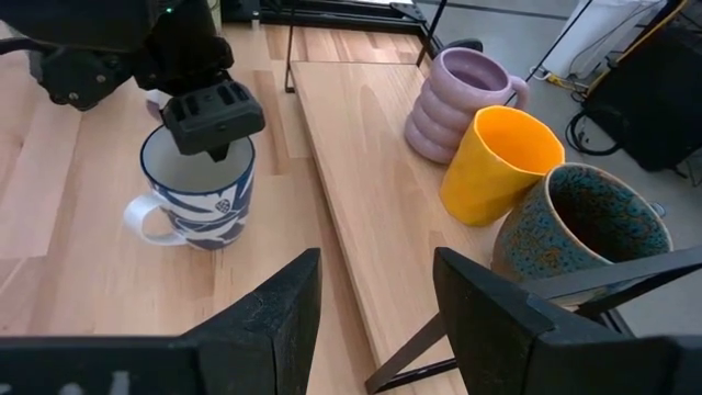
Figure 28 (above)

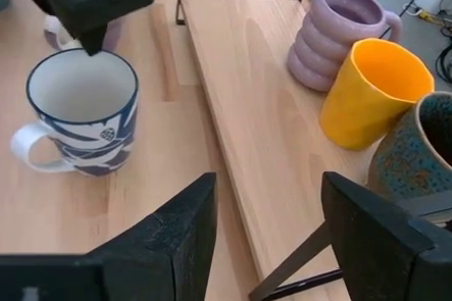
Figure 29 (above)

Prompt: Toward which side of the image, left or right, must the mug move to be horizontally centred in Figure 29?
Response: right

